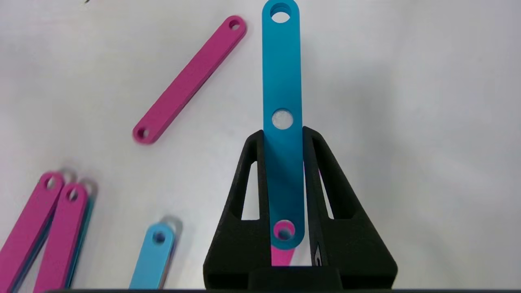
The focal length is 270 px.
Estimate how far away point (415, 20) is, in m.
0.205
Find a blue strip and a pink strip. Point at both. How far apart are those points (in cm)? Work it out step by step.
Blue strip: at (281, 33), depth ≈ 12.7 cm
Pink strip: at (158, 118), depth ≈ 20.0 cm
Difference in the image plane ≈ 9.4 cm
Depth difference = 20.0 - 12.7 = 7.3 cm
Total distance = √(difference in the image plane² + depth difference²) = √(9.4² + 7.3²) = 11.9 cm
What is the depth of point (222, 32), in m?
0.207
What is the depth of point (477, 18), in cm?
20.1
